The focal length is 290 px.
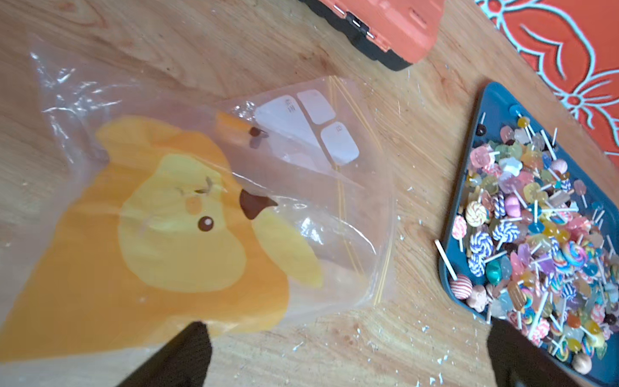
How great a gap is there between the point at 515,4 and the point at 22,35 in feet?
1.755

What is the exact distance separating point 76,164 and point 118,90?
0.164 ft

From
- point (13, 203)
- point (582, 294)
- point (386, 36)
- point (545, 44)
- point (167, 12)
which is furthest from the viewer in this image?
point (545, 44)

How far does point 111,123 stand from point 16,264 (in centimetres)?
8.5

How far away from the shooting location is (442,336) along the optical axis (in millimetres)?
277

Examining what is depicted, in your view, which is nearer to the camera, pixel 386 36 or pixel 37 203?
pixel 37 203

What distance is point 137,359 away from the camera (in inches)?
7.50

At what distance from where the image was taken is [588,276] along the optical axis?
0.308 metres

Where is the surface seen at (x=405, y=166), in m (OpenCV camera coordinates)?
(0.099, -0.026, 0.285)

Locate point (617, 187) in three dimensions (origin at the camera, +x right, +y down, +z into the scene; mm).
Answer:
(579, -10, 470)

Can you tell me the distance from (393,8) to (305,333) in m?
0.255

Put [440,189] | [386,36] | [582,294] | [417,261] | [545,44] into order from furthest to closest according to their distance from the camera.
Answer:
[545,44] → [582,294] → [440,189] → [417,261] → [386,36]

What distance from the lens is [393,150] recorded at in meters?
0.281

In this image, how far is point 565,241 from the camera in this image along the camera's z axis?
0.302 meters

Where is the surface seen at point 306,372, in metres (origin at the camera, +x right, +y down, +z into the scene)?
(-0.001, 0.123, 0.226)

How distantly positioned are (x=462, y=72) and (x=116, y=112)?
360 mm

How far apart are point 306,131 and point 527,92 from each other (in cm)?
37.6

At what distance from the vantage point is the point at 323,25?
26.5 cm

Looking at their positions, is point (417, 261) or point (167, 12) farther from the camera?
point (417, 261)

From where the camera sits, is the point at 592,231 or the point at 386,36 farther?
the point at 592,231

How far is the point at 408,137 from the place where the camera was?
11.46 inches

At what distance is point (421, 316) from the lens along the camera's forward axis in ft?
0.887

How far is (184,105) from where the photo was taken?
0.215 metres
